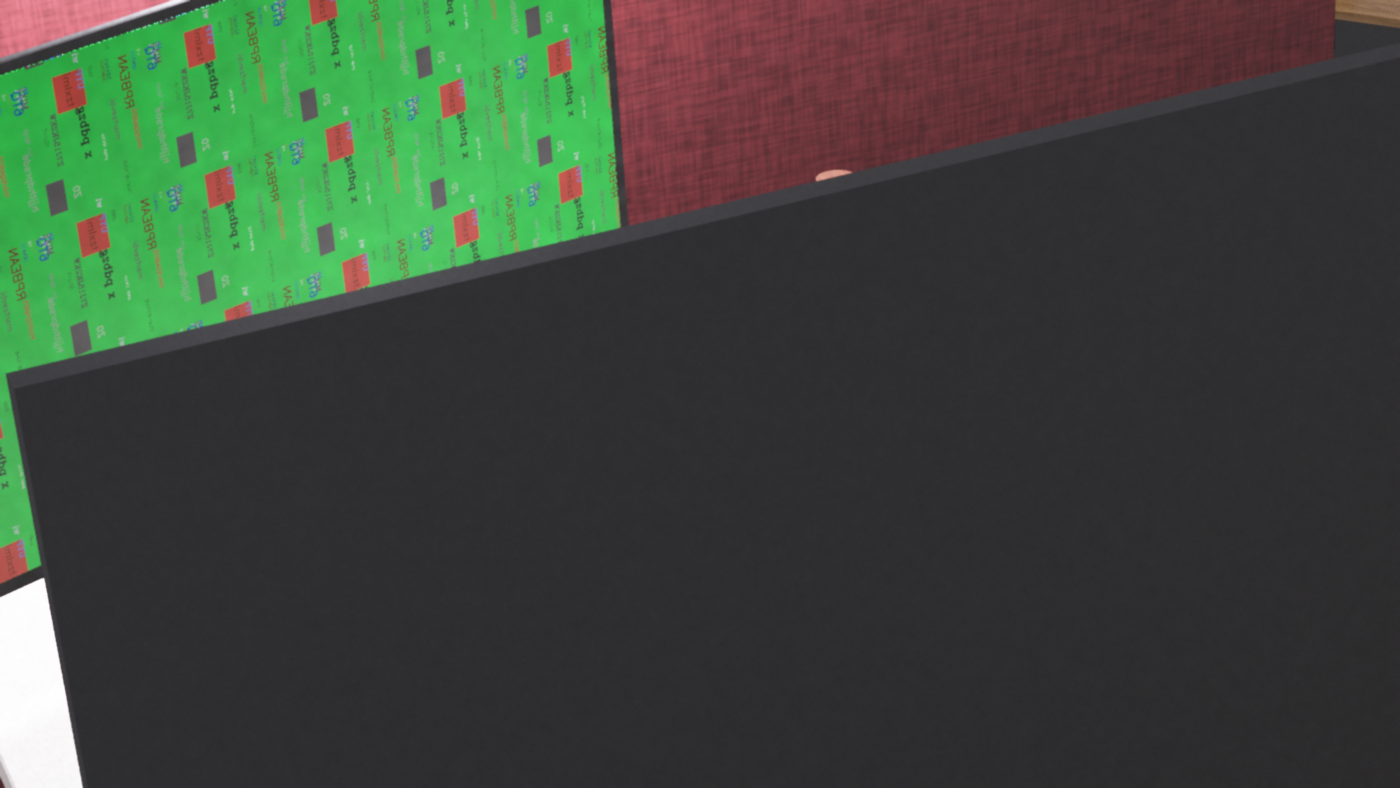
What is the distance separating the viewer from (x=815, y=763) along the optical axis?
185.4 cm

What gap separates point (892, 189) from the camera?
1.707 m

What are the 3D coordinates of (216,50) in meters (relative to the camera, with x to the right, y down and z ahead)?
(-0.341, -0.242, 2.130)

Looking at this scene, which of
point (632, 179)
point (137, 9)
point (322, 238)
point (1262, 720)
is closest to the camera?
point (1262, 720)

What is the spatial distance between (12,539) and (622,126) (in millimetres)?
873

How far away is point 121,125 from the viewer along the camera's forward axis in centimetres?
209.4

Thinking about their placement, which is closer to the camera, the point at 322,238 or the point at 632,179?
the point at 322,238

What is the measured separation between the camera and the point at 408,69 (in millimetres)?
2257

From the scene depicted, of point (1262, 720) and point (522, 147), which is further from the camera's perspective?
point (522, 147)

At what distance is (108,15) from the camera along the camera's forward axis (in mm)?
2568

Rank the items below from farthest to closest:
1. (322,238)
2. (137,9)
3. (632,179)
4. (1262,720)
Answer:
1. (632,179)
2. (137,9)
3. (322,238)
4. (1262,720)

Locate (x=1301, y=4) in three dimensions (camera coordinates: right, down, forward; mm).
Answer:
(616, -399, 3089)

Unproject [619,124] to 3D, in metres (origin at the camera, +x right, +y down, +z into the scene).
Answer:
(-0.065, -0.217, 2.426)

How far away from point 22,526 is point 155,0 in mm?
617

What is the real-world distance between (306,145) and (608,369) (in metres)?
0.609

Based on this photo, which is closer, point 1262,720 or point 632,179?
point 1262,720

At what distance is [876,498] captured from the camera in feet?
5.875

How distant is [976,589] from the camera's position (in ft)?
6.073

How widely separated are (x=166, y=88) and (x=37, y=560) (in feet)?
1.150

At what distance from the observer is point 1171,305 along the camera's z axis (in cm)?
182.5

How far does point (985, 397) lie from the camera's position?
179.4cm

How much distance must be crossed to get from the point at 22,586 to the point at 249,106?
0.379 meters

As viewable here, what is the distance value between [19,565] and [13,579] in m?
0.011
